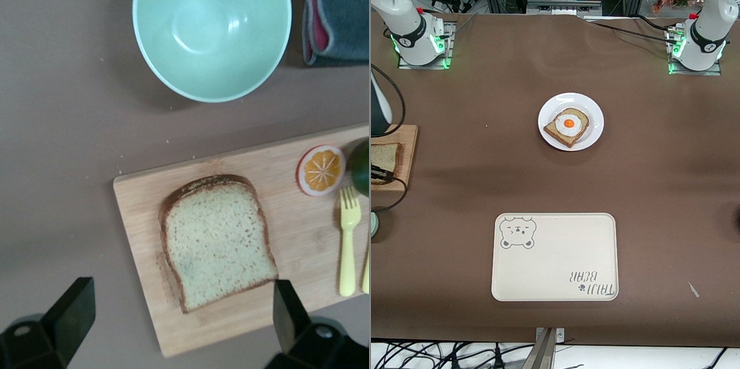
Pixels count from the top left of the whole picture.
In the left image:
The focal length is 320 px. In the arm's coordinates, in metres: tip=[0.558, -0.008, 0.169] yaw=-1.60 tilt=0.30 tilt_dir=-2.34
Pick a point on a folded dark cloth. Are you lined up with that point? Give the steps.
Folded dark cloth: at (359, 14)
Going straight down, the gripper lands at: (158, 183)
Error right in the image ≈ 0.192 m
Error up in the image ≈ 0.155 m
Image right, in the arm's axes = (cos(yaw), sin(yaw)) = (cos(-1.60), sin(-1.60)) = (-0.029, -1.000)
Image up, in the arm's axes = (-sin(yaw), cos(yaw)) = (1.000, -0.029)
Move = error right × image right + error up × image up = 0.192 × (-0.029, -1.000) + 0.155 × (1.000, -0.029) = (0.149, -0.196) m
Target = tip + move = (0.558, -0.008) + (0.149, -0.196) = (0.707, -0.204) m
Distance to move = √(0.149² + (-0.196)²) = 0.246 m
Lined up (within 0.02 m)? 0.246 ≥ 0.02, so no
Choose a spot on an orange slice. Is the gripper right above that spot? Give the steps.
Orange slice: at (321, 171)
Going straight down, the gripper lands at: (158, 183)
Error right in the image ≈ 0.174 m
Error up in the image ≈ 0.000 m
Image right, in the arm's axes = (cos(yaw), sin(yaw)) = (cos(-1.60), sin(-1.60)) = (-0.029, -1.000)
Image up, in the arm's axes = (-sin(yaw), cos(yaw)) = (1.000, -0.029)
Move = error right × image right + error up × image up = 0.174 × (-0.029, -1.000) + 0.000 × (1.000, -0.029) = (-0.005, -0.174) m
Target = tip + move = (0.558, -0.008) + (-0.005, -0.174) = (0.553, -0.182) m
Distance to move = √((-0.005)² + (-0.174)²) = 0.174 m
Lined up (within 0.02 m)? 0.174 ≥ 0.02, so no
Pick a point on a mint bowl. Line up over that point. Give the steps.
Mint bowl: at (212, 29)
Going straight down, the gripper lands at: (158, 183)
Error right in the image ≈ 0.054 m
Error up in the image ≈ 0.140 m
Image right, in the arm's axes = (cos(yaw), sin(yaw)) = (cos(-1.60), sin(-1.60)) = (-0.029, -1.000)
Image up, in the arm's axes = (-sin(yaw), cos(yaw)) = (1.000, -0.029)
Move = error right × image right + error up × image up = 0.054 × (-0.029, -1.000) + 0.140 × (1.000, -0.029) = (0.138, -0.058) m
Target = tip + move = (0.558, -0.008) + (0.138, -0.058) = (0.696, -0.066) m
Distance to move = √(0.138² + (-0.058)²) = 0.150 m
Lined up to begin with (within 0.02 m)? 0.150 ≥ 0.02, so no
